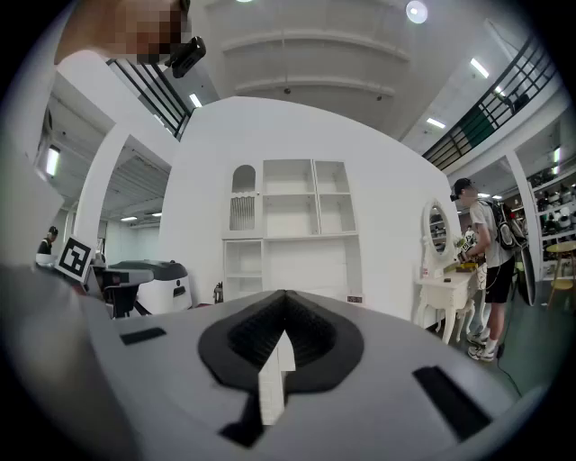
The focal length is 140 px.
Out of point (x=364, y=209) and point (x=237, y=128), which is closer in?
Point (x=364, y=209).
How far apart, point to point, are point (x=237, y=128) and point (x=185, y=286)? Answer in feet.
6.4 ft.
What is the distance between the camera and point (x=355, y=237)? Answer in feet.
3.2 ft.
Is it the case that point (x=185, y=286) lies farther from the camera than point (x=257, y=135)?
No.
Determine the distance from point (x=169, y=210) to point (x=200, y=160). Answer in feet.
2.4 ft.
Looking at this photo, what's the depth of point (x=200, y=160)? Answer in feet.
4.7 ft.
